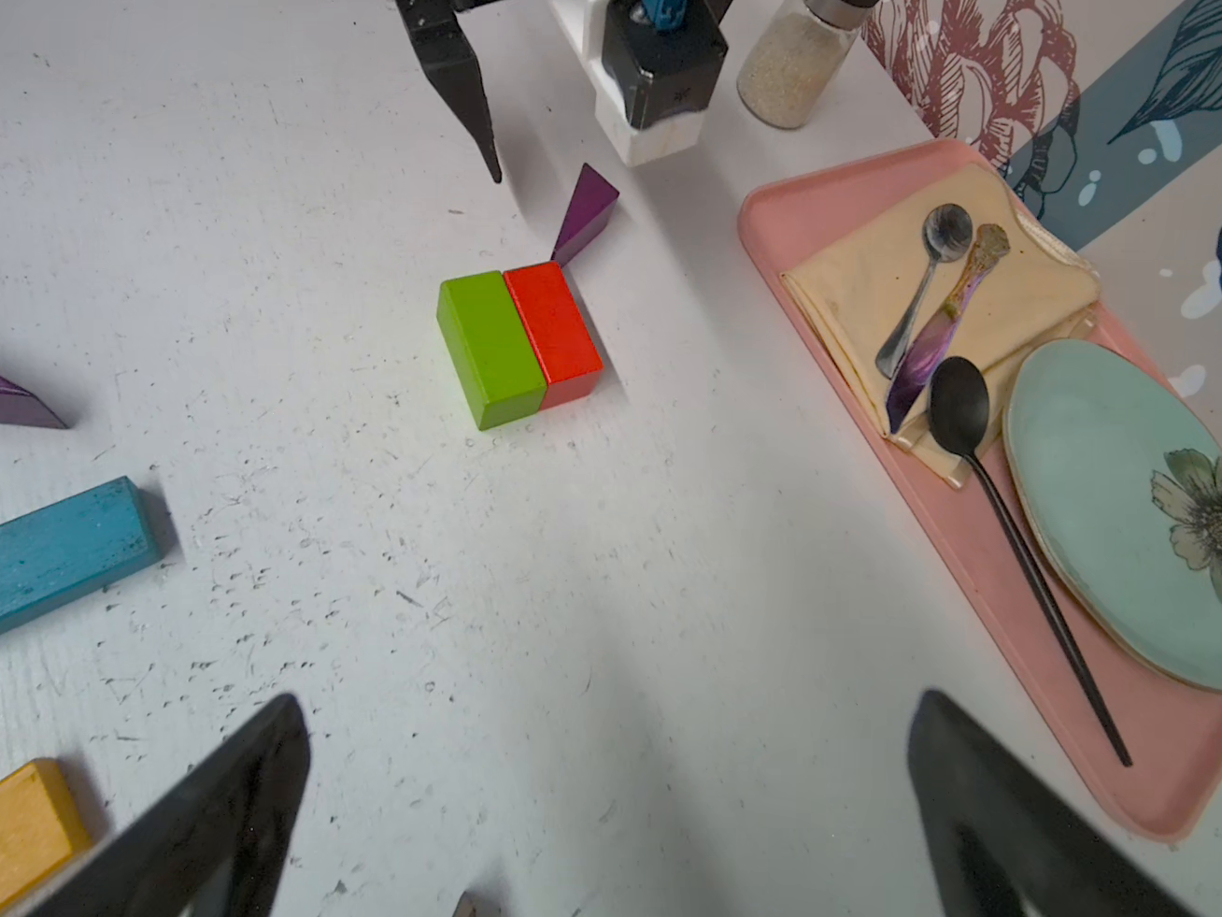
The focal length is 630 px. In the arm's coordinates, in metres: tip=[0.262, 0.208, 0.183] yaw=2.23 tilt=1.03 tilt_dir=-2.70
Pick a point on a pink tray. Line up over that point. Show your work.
Pink tray: pixel (1180, 724)
Spot straight below the gripper: (459, 745)
Gap right in the image: about 0.378 m
Gap up in the image: about 0.013 m
Image right, in the arm's axes = (cos(yaw), sin(yaw)) = (cos(2.23), sin(2.23)) = (-0.612, 0.790)
Image up, in the arm's axes = (-sin(yaw), cos(yaw)) = (-0.790, -0.612)
Move = gap right * image right + gap up * image up = 0.378 * (-0.612, 0.790) + 0.013 * (-0.790, -0.612) = (-0.242, 0.291) m
New position = tip + move = (0.262, 0.208) + (-0.242, 0.291) = (0.020, 0.499) m
Length of the move = sqrt((-0.242)^2 + 0.291^2) = 0.378 m
Lined up before the move (within 0.02 m)? 0.378 >= 0.02, so no
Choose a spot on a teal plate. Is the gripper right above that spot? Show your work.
Teal plate: pixel (1149, 529)
Spot straight below the gripper: (459, 745)
Gap right in the image: about 0.401 m
Gap up in the image: about 0.113 m
Image right, in the arm's axes = (cos(yaw), sin(yaw)) = (cos(2.23), sin(2.23)) = (-0.612, 0.790)
Image up, in the arm's axes = (-sin(yaw), cos(yaw)) = (-0.790, -0.612)
Move = gap right * image right + gap up * image up = 0.401 * (-0.612, 0.790) + 0.113 * (-0.790, -0.612) = (-0.335, 0.248) m
New position = tip + move = (0.262, 0.208) + (-0.335, 0.248) = (-0.073, 0.456) m
Length of the move = sqrt((-0.335)^2 + 0.248^2) = 0.417 m
Lined up (within 0.02 m)? 0.417 >= 0.02, so no
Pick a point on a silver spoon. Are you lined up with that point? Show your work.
Silver spoon: pixel (949, 222)
Spot straight below the gripper: (459, 745)
Gap right in the image: about 0.299 m
Gap up in the image: about 0.306 m
Image right, in the arm's axes = (cos(yaw), sin(yaw)) = (cos(2.23), sin(2.23)) = (-0.612, 0.790)
Image up, in the arm's axes = (-sin(yaw), cos(yaw)) = (-0.790, -0.612)
Move = gap right * image right + gap up * image up = 0.299 * (-0.612, 0.790) + 0.306 * (-0.790, -0.612) = (-0.425, 0.049) m
New position = tip + move = (0.262, 0.208) + (-0.425, 0.049) = (-0.163, 0.257) m
Length of the move = sqrt((-0.425)^2 + 0.049^2) = 0.428 m
Lined up (within 0.02 m)? 0.428 >= 0.02, so no
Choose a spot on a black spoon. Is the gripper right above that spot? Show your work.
Black spoon: pixel (956, 389)
Spot straight below the gripper: (459, 745)
Gap right in the image: about 0.262 m
Gap up in the image: about 0.174 m
Image right, in the arm's axes = (cos(yaw), sin(yaw)) = (cos(2.23), sin(2.23)) = (-0.612, 0.790)
Image up, in the arm's axes = (-sin(yaw), cos(yaw)) = (-0.790, -0.612)
Move = gap right * image right + gap up * image up = 0.262 * (-0.612, 0.790) + 0.174 * (-0.790, -0.612) = (-0.298, 0.100) m
New position = tip + move = (0.262, 0.208) + (-0.298, 0.100) = (-0.036, 0.308) m
Length of the move = sqrt((-0.298)^2 + 0.100^2) = 0.314 m
Lined up (within 0.02 m)? 0.314 >= 0.02, so no
